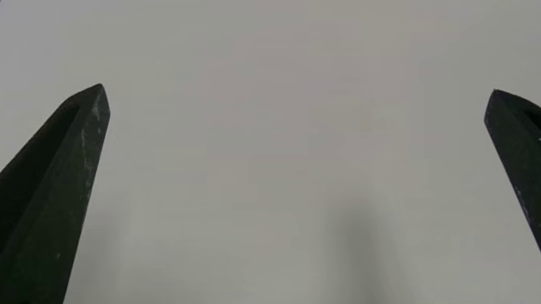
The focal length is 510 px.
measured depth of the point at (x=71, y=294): 21.6 cm
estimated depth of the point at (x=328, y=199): 21.3 cm
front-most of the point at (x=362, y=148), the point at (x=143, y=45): the point at (x=362, y=148)
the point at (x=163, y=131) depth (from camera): 25.5 cm
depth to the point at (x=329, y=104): 24.1 cm
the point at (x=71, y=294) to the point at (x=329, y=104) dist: 14.0 cm
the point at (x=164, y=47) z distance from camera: 29.2 cm
